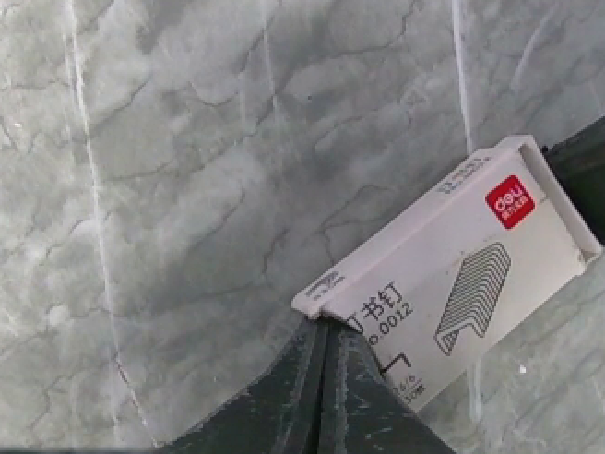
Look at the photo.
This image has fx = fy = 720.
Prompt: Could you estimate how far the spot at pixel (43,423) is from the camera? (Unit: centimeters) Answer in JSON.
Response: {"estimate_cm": 14.2}

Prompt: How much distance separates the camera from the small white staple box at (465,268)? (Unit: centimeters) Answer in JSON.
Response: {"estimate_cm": 13.8}

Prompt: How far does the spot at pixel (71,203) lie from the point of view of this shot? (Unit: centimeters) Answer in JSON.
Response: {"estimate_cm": 13.7}

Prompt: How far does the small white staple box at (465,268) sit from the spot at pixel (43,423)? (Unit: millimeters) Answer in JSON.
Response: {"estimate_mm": 87}

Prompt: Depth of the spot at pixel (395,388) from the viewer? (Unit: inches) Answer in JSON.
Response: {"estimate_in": 5.4}

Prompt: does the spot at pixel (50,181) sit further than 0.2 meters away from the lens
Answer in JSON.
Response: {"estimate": false}

